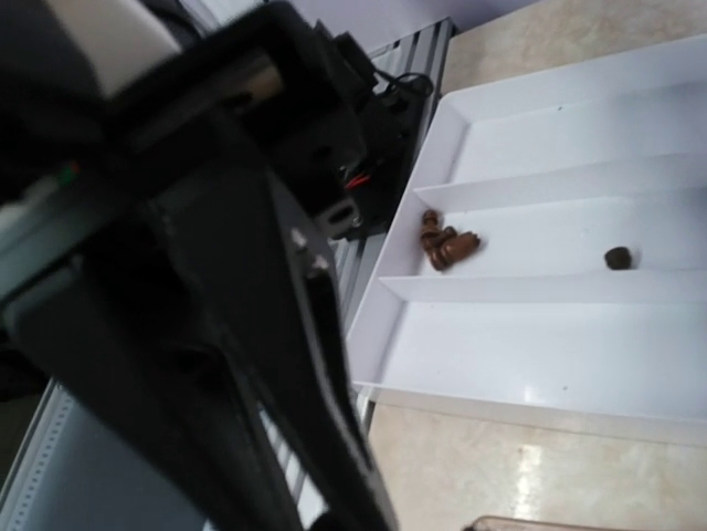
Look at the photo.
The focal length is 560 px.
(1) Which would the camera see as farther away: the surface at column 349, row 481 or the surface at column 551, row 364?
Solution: Looks like the surface at column 551, row 364.
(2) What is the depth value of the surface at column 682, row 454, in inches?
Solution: Somewhere near 9.4 in.
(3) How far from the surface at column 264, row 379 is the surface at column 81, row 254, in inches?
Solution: approx 1.6 in
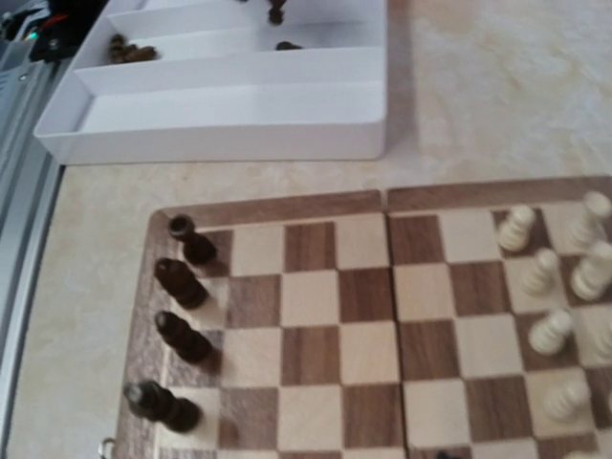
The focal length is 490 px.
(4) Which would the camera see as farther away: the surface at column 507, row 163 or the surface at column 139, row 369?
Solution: Looks like the surface at column 507, row 163.
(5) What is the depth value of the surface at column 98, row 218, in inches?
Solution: Somewhere near 13.2 in.
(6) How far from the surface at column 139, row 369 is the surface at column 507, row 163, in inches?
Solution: approx 10.2 in
